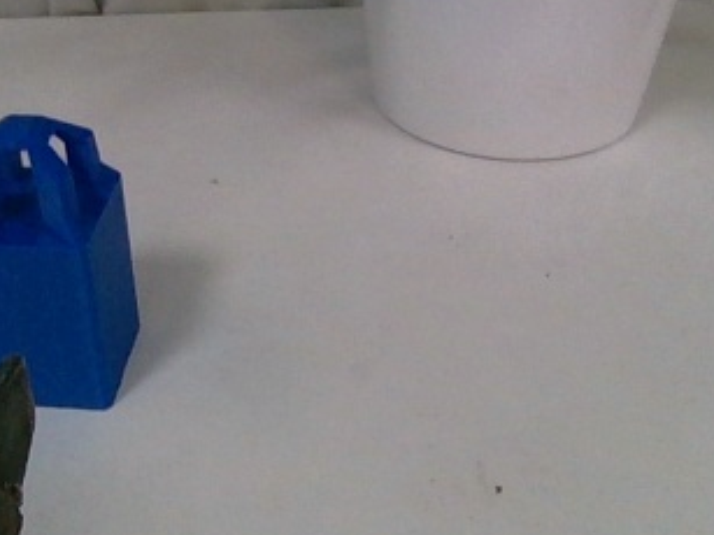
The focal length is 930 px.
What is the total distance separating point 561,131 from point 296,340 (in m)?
0.183

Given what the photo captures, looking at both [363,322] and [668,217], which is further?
[668,217]

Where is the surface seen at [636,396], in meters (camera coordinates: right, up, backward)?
(0.095, -0.043, -0.326)

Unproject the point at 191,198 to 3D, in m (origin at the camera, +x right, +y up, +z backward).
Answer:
(-0.076, 0.032, -0.424)

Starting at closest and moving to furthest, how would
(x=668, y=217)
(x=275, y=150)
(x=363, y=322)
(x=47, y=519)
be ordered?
(x=47, y=519) < (x=363, y=322) < (x=668, y=217) < (x=275, y=150)

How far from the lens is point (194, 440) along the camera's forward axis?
30.4 cm

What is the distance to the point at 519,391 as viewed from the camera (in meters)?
0.327

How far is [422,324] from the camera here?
35.6 centimetres

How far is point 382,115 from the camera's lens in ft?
1.630

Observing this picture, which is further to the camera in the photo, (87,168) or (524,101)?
(524,101)

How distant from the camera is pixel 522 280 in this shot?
1.246 ft

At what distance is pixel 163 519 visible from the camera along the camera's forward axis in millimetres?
278

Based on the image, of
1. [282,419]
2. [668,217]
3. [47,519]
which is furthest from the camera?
[668,217]

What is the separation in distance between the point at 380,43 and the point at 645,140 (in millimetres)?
147

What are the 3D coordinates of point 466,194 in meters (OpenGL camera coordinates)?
(0.051, 0.035, -0.434)

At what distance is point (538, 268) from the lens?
1.267 ft

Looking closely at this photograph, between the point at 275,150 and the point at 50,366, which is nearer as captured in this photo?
the point at 50,366

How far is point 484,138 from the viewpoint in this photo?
17.67 inches

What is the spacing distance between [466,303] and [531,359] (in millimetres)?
38

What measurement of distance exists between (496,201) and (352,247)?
77 millimetres

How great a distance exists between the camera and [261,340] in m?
0.346

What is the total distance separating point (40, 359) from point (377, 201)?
17.9cm

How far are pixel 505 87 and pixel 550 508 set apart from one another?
0.207 metres
